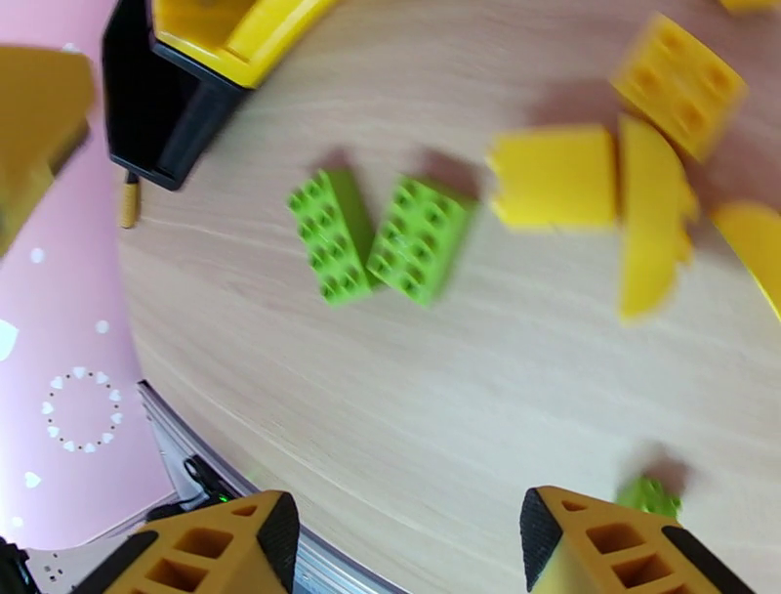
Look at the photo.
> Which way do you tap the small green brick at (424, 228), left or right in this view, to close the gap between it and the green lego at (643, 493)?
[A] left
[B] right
B
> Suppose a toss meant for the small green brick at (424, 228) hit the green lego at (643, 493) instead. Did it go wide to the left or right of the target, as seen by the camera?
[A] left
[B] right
B
